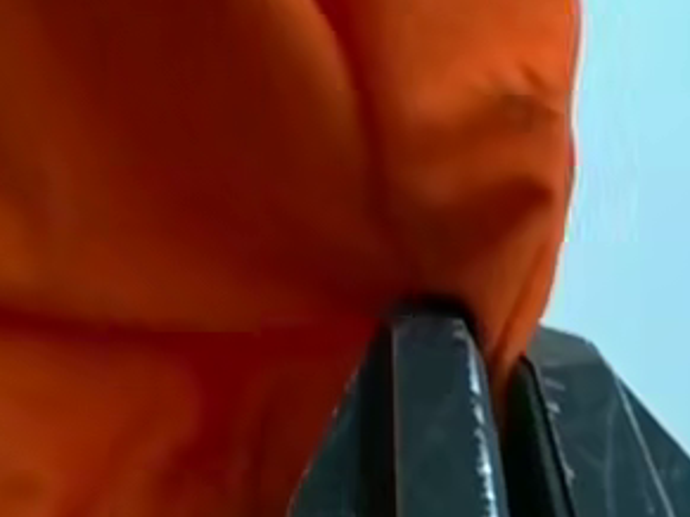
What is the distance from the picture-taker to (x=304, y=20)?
0.273 feet

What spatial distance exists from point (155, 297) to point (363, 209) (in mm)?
30

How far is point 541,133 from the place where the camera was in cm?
7.8

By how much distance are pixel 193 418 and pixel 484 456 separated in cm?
5.0

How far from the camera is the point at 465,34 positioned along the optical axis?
79 mm

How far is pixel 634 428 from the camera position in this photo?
7.0cm

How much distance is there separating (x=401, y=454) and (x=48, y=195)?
0.055 meters

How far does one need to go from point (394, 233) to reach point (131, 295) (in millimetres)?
35

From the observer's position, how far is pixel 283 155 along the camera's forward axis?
0.296ft

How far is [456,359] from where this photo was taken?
0.241ft

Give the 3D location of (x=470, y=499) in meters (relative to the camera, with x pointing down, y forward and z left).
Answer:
(0.017, 0.064, -0.009)

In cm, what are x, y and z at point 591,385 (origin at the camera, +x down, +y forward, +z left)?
(1.0, 7.3, -1.9)

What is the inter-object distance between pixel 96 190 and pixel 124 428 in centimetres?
2.8

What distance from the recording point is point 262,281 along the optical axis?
0.100 meters

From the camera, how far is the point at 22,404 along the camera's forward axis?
109mm

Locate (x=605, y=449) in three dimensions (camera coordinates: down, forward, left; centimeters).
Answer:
(1.4, 6.8, -1.9)

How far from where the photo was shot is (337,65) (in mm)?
84

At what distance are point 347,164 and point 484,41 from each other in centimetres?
1.7
